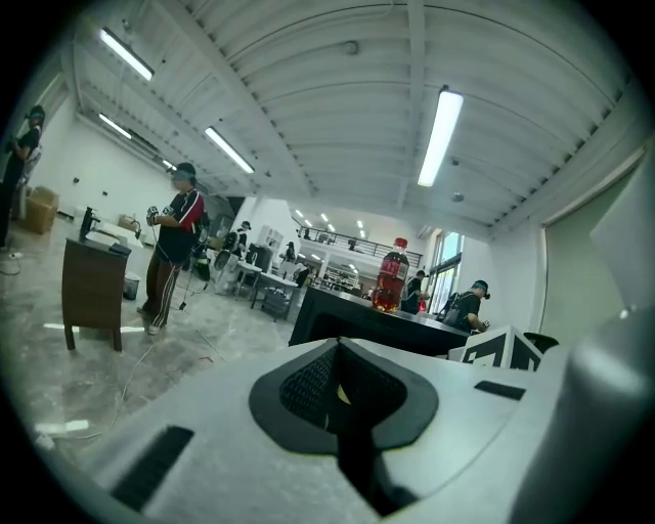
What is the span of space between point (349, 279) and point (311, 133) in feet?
12.301

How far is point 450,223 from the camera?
2.403 m

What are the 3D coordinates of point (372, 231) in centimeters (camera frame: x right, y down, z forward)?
(127.1, -90.5, 463.0)

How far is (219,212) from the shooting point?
14.440ft

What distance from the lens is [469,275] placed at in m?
2.757

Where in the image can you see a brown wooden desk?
[93,292]

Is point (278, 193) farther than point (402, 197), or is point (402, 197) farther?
point (278, 193)

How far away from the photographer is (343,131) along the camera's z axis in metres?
1.623

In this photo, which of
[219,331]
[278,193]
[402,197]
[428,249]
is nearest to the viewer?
[219,331]

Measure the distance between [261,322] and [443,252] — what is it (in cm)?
575.7

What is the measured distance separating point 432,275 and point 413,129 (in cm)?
492.8

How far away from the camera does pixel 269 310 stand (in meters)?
3.060

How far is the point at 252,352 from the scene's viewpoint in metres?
1.529

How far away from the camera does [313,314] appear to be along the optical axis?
25.8cm

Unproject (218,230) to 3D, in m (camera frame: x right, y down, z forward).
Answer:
(-3.582, -0.968, 4.252)

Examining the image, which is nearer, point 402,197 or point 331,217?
point 402,197

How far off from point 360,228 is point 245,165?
348.9 centimetres

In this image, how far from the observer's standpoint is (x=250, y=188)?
11.904 ft
